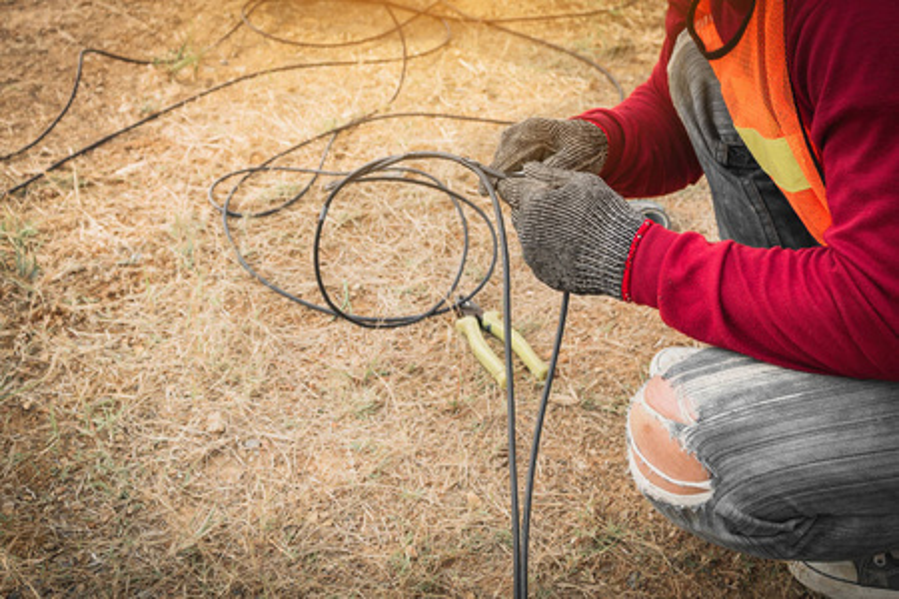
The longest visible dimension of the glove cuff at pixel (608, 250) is 0.080 meters.
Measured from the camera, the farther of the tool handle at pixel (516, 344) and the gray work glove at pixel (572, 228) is the tool handle.
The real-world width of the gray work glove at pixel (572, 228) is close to 0.096 meters.
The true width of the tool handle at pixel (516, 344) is 0.020 meters.
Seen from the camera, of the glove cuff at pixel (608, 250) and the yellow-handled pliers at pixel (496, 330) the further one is the yellow-handled pliers.
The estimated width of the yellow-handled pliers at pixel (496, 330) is 0.051 meters.
